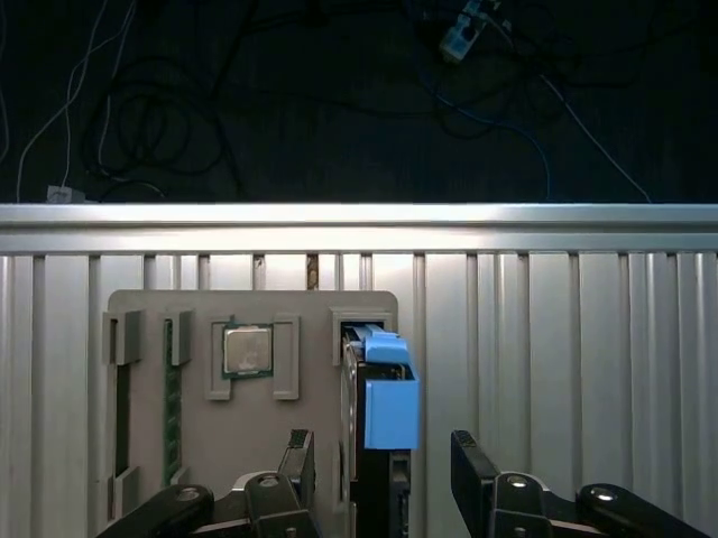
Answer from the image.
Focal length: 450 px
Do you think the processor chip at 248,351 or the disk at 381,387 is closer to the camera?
disk
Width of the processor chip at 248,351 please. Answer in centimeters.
3.3
